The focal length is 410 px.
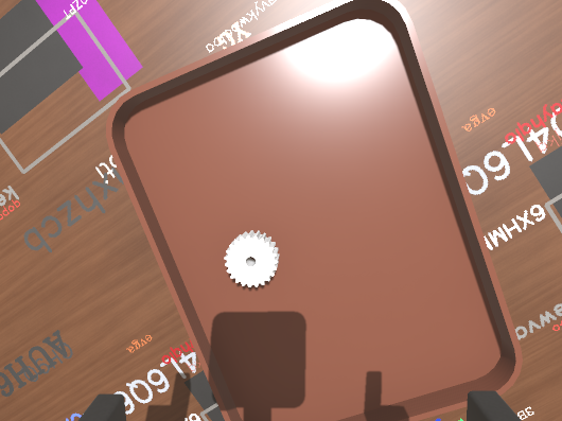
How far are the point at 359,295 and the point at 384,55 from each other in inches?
5.24

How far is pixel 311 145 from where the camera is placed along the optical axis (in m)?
0.232

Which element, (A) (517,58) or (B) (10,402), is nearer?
(A) (517,58)

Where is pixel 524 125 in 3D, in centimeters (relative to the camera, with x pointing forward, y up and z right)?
(22.7, 4.5, 13.1)

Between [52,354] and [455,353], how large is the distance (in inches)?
9.84

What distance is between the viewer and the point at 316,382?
24.9cm

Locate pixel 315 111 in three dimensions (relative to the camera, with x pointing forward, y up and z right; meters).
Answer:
(0.229, 0.054, 0.019)

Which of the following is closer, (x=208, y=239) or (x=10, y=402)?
(x=208, y=239)

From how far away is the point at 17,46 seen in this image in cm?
23.7

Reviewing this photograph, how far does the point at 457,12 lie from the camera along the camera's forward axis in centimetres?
22.2

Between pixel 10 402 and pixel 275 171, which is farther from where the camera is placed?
pixel 10 402

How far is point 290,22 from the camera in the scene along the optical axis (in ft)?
0.687

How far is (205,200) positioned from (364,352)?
0.130 m

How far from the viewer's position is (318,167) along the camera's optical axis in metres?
0.233

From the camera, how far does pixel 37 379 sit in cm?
26.2

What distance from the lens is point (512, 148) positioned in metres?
0.229

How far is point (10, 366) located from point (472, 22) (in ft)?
1.133
